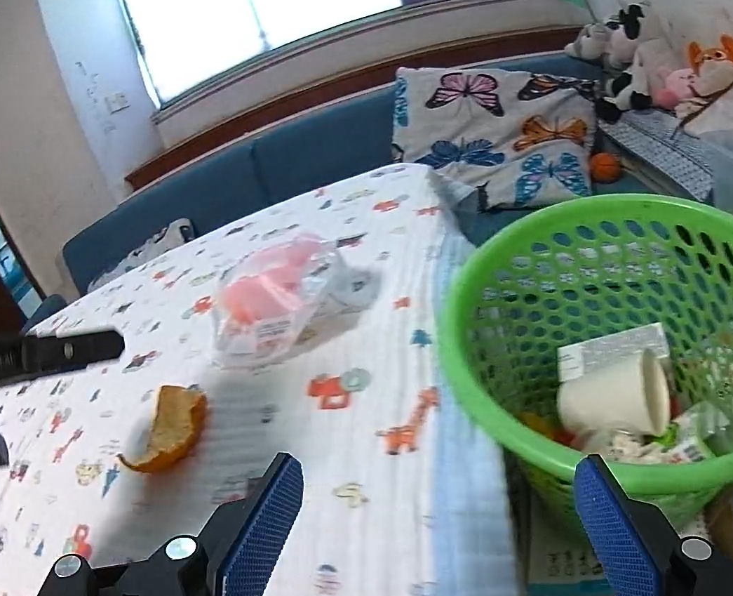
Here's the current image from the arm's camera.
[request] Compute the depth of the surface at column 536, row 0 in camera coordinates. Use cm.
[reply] 154.4 cm.
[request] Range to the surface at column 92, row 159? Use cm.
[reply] 151.6 cm.
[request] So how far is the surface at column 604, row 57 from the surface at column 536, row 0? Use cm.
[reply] 82.6 cm.
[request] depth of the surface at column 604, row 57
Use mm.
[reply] 1030 mm.
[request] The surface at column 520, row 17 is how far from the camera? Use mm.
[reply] 1603 mm.
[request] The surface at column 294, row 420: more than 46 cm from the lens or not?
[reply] No.
